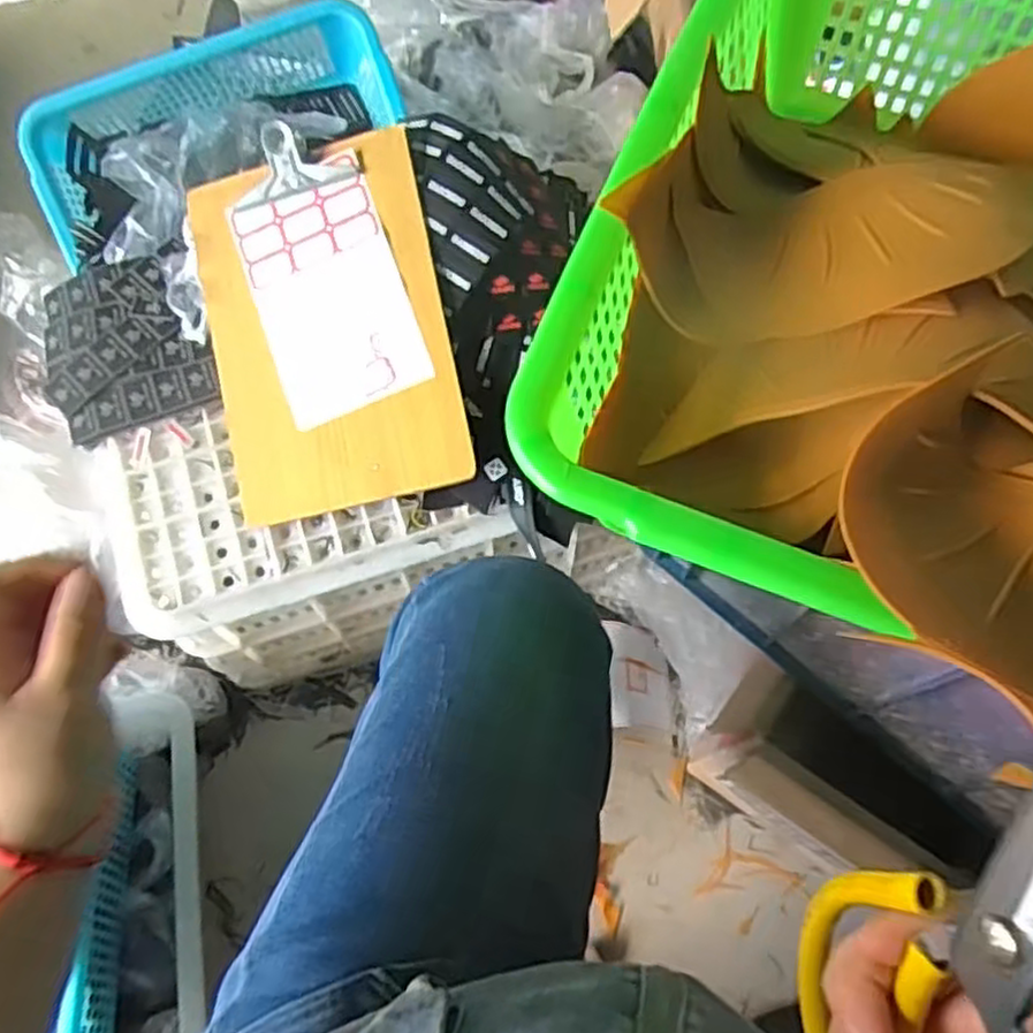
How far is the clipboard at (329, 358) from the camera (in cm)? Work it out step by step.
Opposite edges: (268, 164), (340, 510)
Actual size ≈ 28.5 cm
Apparent size = sqrt((340 - 268)^2 + (510 - 164)^2) = 353 px
Focal length ≈ 830 px
Distance = focal length * actual size / apparent size = 830 * 28.5 / 353 = 67.0 cm
